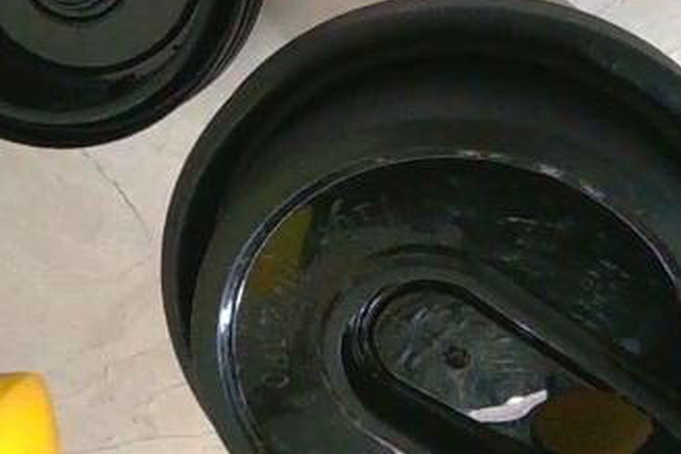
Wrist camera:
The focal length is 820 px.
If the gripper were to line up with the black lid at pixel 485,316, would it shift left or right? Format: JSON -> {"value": "right"}
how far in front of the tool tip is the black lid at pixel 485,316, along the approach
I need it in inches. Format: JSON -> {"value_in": 0.6}
